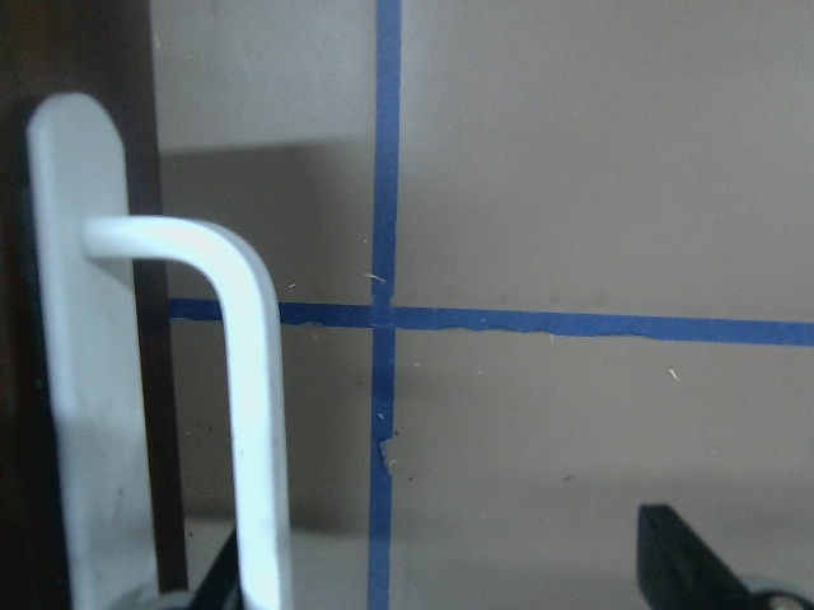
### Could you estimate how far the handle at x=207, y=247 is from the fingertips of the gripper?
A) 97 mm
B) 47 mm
A)

